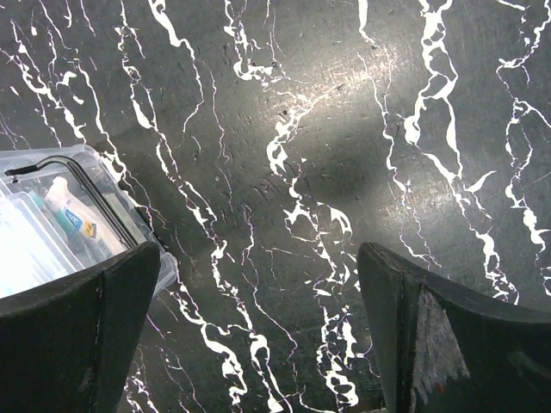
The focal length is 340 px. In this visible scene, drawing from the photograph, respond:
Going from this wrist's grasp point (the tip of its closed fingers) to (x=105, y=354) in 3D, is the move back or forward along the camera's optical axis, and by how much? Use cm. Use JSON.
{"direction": "back", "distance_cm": 5.0}

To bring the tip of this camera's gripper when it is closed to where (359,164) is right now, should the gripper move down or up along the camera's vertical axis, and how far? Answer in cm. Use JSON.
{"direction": "up", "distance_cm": 5.2}

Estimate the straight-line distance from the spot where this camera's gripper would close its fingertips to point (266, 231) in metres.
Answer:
0.151

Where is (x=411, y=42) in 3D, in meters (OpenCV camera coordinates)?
(0.096, -0.119, 0.239)

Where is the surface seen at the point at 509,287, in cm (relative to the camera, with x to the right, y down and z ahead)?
(18.7, 6.3, 26.9)

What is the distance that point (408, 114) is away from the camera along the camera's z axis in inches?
9.91

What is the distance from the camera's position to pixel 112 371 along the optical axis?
0.103 meters

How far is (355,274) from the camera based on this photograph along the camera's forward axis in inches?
11.56

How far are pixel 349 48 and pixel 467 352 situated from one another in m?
0.233

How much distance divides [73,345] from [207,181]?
22.5 cm

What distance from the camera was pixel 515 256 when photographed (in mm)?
262

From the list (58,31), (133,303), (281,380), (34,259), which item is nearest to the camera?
(133,303)

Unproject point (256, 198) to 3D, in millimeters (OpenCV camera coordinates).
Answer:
(-17, -10, 294)

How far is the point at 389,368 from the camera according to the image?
11.1cm

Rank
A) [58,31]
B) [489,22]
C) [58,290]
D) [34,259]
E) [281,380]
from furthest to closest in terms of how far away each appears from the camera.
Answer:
[281,380] → [58,31] → [489,22] → [34,259] → [58,290]

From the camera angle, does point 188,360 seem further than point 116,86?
Yes

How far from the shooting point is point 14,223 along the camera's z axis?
0.203m

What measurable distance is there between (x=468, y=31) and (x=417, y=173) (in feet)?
0.334

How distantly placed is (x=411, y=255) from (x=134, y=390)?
1.121ft

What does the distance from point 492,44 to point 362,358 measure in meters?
0.274

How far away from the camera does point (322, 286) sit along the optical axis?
0.995 feet

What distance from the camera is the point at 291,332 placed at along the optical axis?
323 millimetres

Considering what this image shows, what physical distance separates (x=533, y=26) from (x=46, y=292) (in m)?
0.302

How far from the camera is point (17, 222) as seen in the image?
20.3 centimetres

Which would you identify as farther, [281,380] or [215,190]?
[281,380]

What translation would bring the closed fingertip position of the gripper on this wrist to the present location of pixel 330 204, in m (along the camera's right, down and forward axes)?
(0.053, -0.021, 0.133)

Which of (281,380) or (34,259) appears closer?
(34,259)
